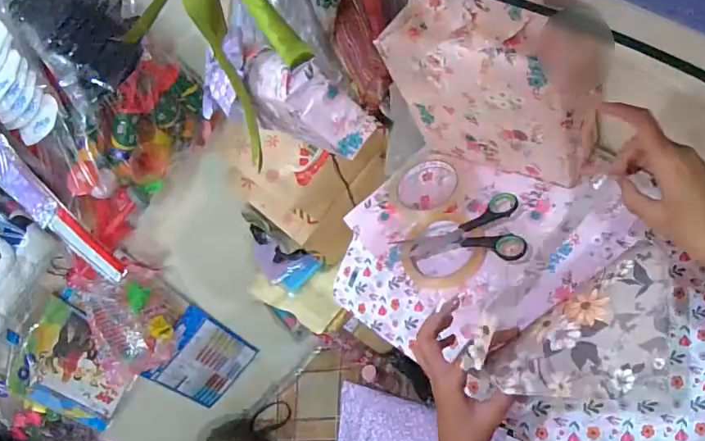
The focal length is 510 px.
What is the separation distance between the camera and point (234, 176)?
1.17 m

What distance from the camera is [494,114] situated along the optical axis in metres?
0.52

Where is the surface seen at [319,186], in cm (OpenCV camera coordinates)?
(-7.1, -7.1, 106.2)

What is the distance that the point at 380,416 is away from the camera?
136.3cm

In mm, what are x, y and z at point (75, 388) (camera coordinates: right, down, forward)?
(-719, 347, 1064)

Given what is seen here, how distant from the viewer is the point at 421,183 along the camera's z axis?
0.66 metres

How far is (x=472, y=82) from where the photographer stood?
0.49m

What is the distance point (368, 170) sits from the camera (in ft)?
3.65

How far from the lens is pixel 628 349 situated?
0.34 meters

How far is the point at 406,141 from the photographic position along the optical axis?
0.73 m

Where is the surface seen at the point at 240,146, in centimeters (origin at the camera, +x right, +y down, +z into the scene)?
(-25.8, -16.8, 110.9)

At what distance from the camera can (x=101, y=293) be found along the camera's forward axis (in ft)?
3.44
